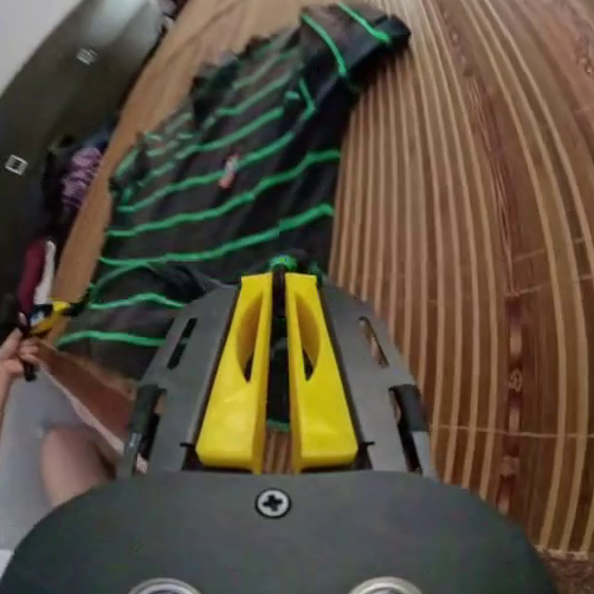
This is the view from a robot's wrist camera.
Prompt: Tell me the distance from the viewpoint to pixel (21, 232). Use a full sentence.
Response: The estimated depth of pixel (21, 232) from the camera is 46.6 in.

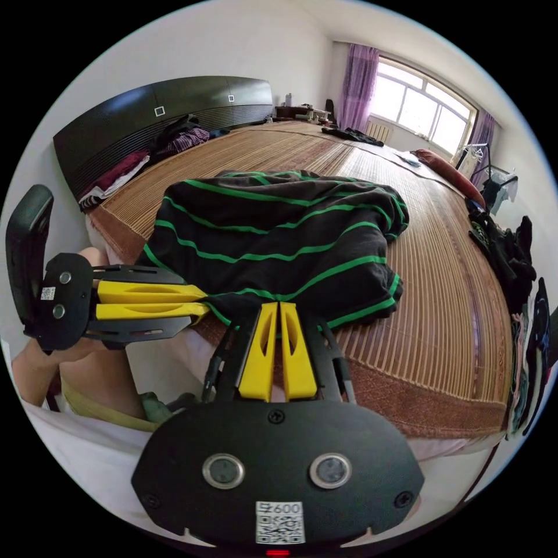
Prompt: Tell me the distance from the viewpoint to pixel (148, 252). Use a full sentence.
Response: The estimated depth of pixel (148, 252) from the camera is 8.5 in.

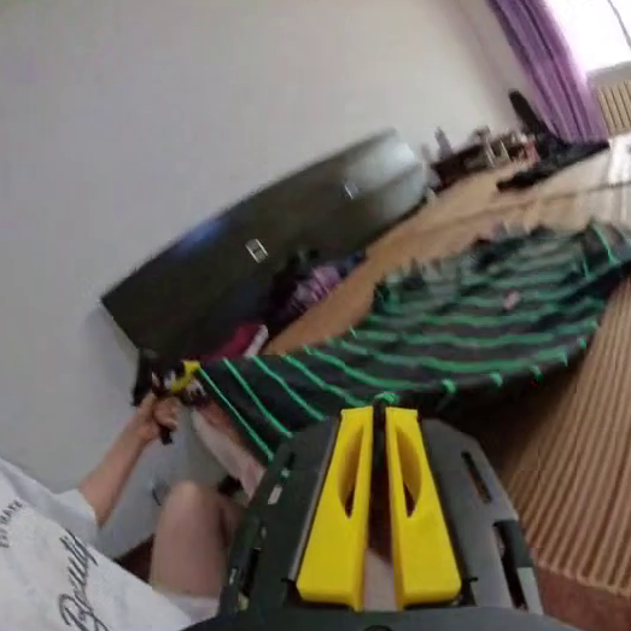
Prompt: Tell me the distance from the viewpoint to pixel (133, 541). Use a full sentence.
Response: The estimated depth of pixel (133, 541) from the camera is 57.6 in.

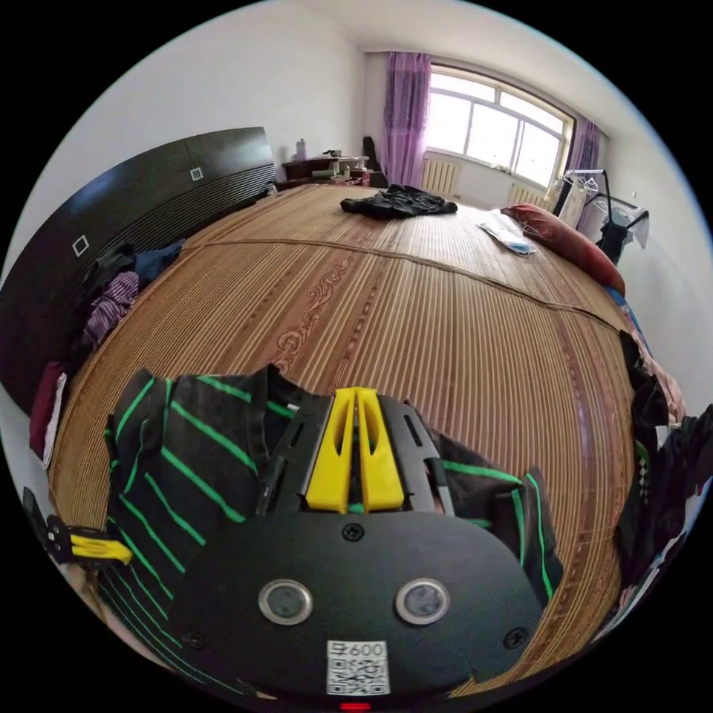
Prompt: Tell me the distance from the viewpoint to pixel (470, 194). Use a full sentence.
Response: The estimated depth of pixel (470, 194) from the camera is 101.8 in.

